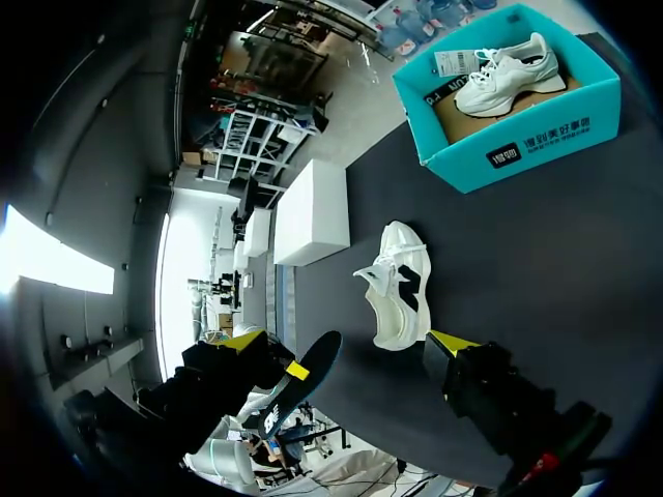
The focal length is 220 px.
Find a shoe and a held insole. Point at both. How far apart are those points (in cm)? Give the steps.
Shoe: pixel (399, 285), depth: about 42.0 cm
Held insole: pixel (298, 396), depth: about 30.8 cm
Difference in the image plane: about 25.8 cm
Depth difference = 42.0 - 30.8 = 11.2 cm
Distance = sqrt(difference in the image plane^2 + depth difference^2) = sqrt(25.8^2 + 11.2^2) = 28.1 cm
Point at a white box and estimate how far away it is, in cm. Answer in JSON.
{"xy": [312, 212], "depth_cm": 64.2}
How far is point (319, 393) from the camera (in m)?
0.787
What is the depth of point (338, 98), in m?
2.657
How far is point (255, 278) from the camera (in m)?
1.906
